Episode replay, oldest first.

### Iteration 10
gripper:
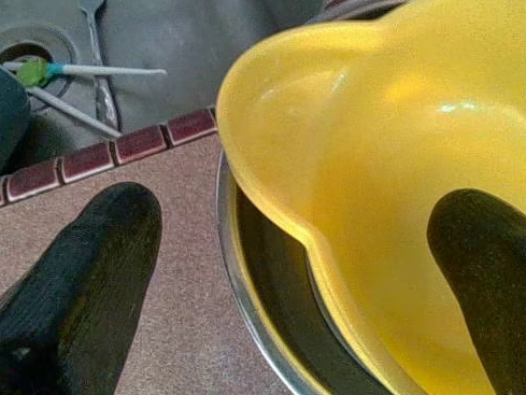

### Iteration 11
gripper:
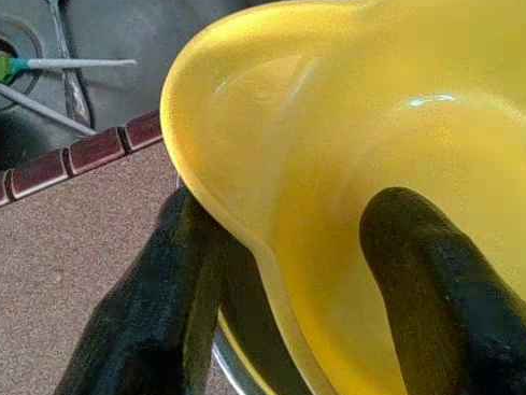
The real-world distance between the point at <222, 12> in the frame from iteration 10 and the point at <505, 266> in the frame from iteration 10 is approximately 0.328 m.
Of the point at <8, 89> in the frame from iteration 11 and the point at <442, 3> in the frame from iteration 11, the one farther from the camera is the point at <8, 89> in the frame from iteration 11.

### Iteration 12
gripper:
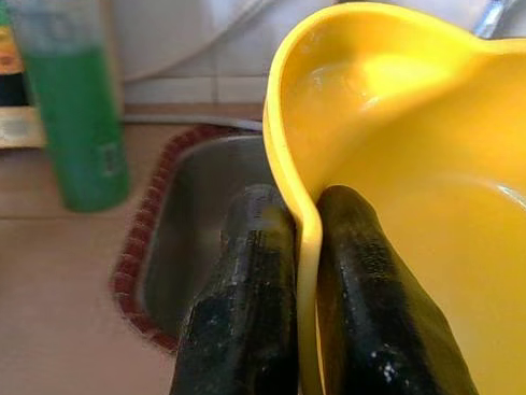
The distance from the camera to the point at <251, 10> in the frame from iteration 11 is 0.098 m.
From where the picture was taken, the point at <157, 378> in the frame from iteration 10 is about 0.145 m away.
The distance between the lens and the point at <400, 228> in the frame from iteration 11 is 0.086 m.
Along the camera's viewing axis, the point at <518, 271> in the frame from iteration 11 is 0.123 m out.
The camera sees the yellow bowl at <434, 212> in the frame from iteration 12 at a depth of 0.134 m.
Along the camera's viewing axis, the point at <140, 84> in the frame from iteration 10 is 0.341 m out.
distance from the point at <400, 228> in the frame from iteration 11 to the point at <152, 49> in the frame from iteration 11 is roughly 0.293 m
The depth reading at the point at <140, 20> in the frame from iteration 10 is 0.354 m.
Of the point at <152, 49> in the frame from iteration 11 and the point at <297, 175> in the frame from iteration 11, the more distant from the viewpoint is the point at <152, 49> in the frame from iteration 11.
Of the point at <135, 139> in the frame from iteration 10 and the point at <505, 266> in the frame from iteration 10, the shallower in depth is the point at <505, 266> in the frame from iteration 10.
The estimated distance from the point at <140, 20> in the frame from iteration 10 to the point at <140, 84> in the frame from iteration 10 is 0.058 m.
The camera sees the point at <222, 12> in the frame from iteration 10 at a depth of 0.350 m.
